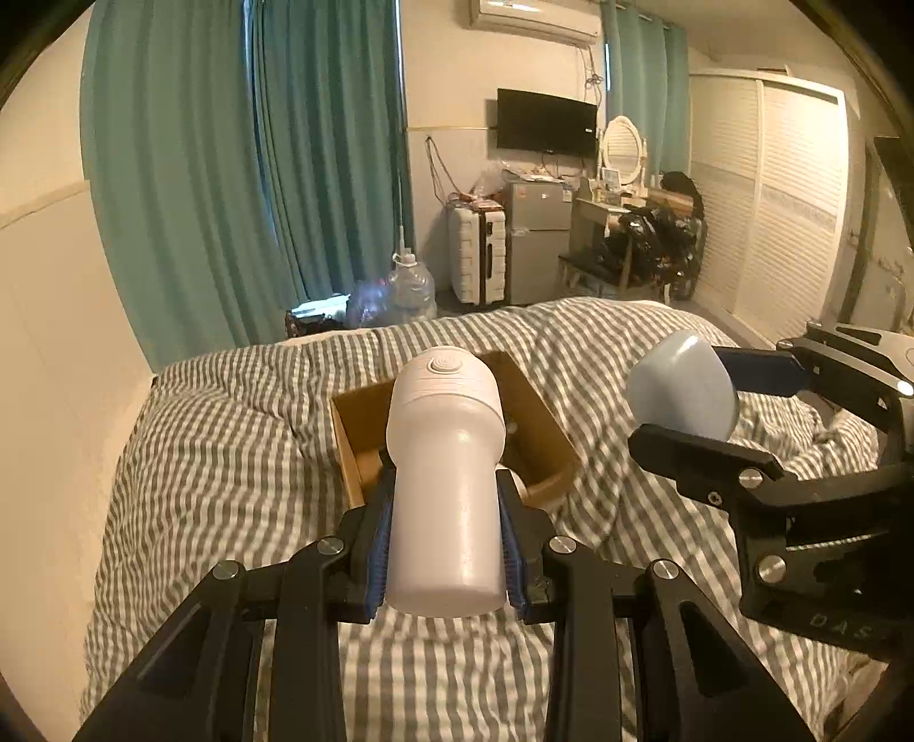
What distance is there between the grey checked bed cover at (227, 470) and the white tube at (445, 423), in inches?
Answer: I'd say 15.4 in.
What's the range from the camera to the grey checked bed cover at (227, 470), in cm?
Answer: 37.3 cm or so.
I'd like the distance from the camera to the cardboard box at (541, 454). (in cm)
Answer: The cardboard box at (541, 454) sits about 38.7 cm away.
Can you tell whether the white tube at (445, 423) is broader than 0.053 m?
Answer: Nope.
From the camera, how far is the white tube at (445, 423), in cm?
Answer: Maybe 10.8 cm.
